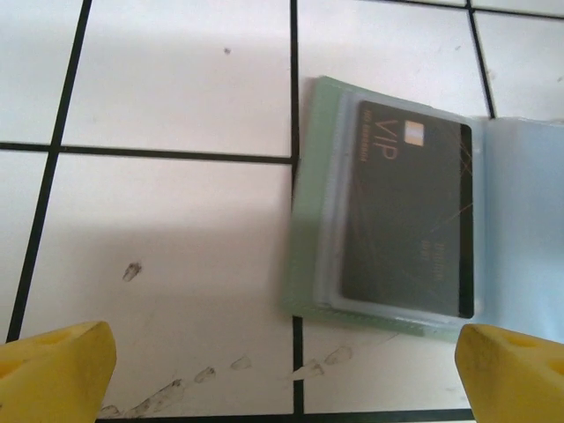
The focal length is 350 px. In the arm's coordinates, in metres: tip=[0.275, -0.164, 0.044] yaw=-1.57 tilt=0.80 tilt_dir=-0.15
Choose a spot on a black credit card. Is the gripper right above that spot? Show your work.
Black credit card: pixel (408, 255)
Spot straight below the gripper: (269, 338)
Gap right in the image ≈ 0.053 m
Gap up in the image ≈ 0.030 m
Image right, in the arm's axes = (cos(yaw), sin(yaw)) = (cos(-1.57), sin(-1.57)) = (0.001, -1.000)
Image up, in the arm's axes = (-sin(yaw), cos(yaw)) = (1.000, 0.001)
Move = gap right × image right + gap up × image up = 0.053 × (0.001, -1.000) + 0.030 × (1.000, 0.001) = (0.030, -0.053) m
New position = tip + move = (0.275, -0.164) + (0.030, -0.053) = (0.305, -0.217) m
Distance to move = √(0.030² + (-0.053)²) = 0.061 m
Lined up (within 0.02 m)? 0.061 ≥ 0.02, so no
